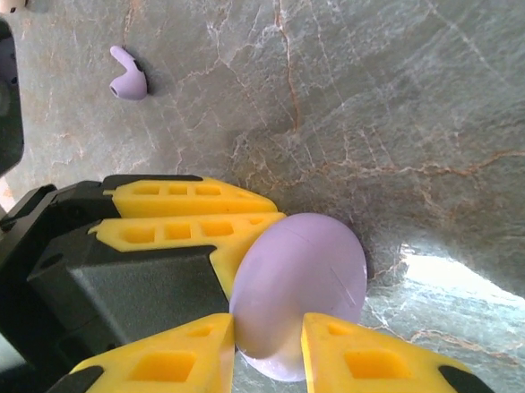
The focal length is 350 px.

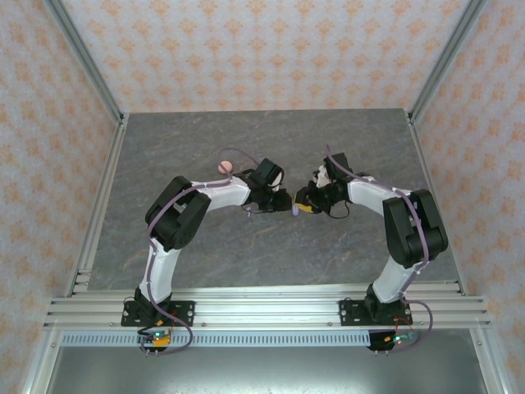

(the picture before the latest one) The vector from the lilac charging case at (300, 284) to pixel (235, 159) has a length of 6.9 cm.
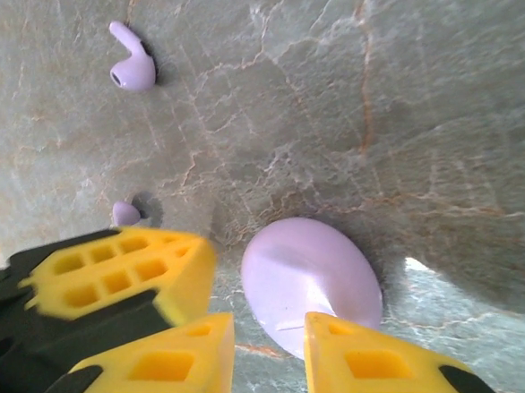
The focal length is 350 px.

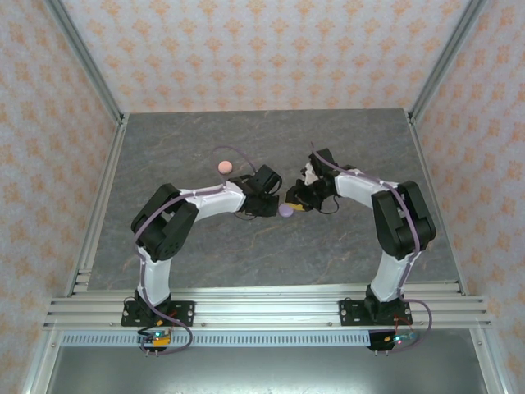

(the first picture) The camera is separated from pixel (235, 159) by 14.7 cm.
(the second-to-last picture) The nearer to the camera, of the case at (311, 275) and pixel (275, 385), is the case at (311, 275).
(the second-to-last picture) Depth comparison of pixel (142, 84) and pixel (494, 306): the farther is pixel (142, 84).
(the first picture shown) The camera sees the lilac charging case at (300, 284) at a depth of 9.4 cm.
